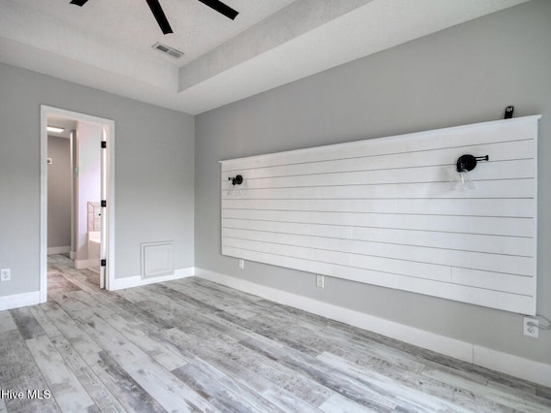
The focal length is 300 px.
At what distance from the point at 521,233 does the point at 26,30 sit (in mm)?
4253

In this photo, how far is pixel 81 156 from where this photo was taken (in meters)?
5.31

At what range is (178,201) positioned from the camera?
14.9ft

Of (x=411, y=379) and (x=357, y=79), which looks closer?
(x=411, y=379)

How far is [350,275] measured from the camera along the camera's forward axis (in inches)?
112

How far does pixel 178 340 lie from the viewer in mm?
2495

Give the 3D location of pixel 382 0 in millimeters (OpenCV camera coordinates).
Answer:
(722, -1393, 2042)

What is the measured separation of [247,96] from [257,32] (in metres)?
1.12

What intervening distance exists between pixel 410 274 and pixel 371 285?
395mm

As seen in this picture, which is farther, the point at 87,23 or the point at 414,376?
the point at 87,23

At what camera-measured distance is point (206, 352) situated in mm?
2312

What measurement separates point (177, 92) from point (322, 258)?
2.72 metres

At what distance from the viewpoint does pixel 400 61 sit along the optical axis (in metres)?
2.59

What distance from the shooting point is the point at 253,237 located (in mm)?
3750

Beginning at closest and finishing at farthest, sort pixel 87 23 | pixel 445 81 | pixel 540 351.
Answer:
pixel 540 351
pixel 445 81
pixel 87 23

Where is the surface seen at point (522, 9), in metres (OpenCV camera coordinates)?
(1.67, -1.33, 2.06)

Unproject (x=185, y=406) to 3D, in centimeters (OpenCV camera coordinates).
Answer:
(-51, 113, 168)

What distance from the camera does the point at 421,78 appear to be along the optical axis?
97.5 inches

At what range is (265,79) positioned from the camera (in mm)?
3356

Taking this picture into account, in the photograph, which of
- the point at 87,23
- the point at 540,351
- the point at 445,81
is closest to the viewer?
the point at 540,351

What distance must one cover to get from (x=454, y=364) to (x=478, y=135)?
1650 millimetres

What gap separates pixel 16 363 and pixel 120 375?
0.82 metres

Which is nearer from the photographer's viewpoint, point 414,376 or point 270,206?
point 414,376
